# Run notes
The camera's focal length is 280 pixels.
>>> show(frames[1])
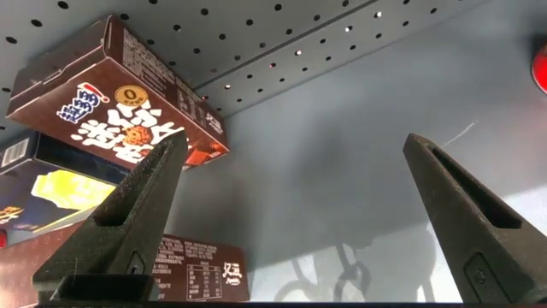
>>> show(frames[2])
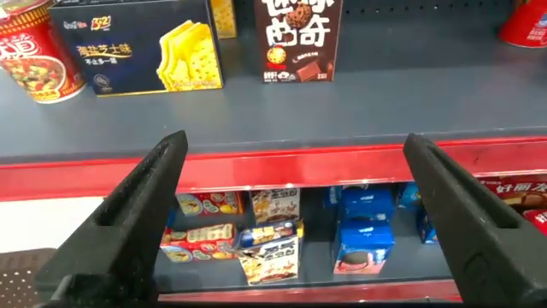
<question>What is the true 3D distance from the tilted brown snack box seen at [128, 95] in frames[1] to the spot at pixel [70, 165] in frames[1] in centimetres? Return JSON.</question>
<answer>{"estimate_cm": 12.7}</answer>
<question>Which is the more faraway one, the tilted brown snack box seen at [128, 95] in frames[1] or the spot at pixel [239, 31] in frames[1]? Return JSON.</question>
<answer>{"estimate": "spot at pixel [239, 31] in frames[1]"}</answer>
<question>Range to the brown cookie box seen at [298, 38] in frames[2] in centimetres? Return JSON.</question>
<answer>{"estimate_cm": 30.7}</answer>
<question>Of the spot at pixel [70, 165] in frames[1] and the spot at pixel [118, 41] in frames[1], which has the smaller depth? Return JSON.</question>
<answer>{"estimate": "spot at pixel [118, 41] in frames[1]"}</answer>
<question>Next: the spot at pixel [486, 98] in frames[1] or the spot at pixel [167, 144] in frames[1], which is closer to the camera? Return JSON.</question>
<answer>{"estimate": "spot at pixel [167, 144] in frames[1]"}</answer>
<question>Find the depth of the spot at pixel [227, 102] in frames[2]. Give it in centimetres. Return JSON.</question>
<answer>{"estimate_cm": 32.8}</answer>
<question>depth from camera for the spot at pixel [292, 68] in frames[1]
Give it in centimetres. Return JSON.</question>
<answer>{"estimate_cm": 26.7}</answer>
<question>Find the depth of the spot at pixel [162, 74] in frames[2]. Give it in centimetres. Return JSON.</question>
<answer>{"estimate_cm": 32.5}</answer>
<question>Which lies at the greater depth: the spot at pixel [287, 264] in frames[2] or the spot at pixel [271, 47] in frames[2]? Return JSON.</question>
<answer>{"estimate": "spot at pixel [287, 264] in frames[2]"}</answer>
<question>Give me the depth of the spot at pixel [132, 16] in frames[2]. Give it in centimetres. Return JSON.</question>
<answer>{"estimate_cm": 27.8}</answer>
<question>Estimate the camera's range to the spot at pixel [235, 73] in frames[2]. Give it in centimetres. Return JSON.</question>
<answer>{"estimate_cm": 37.1}</answer>
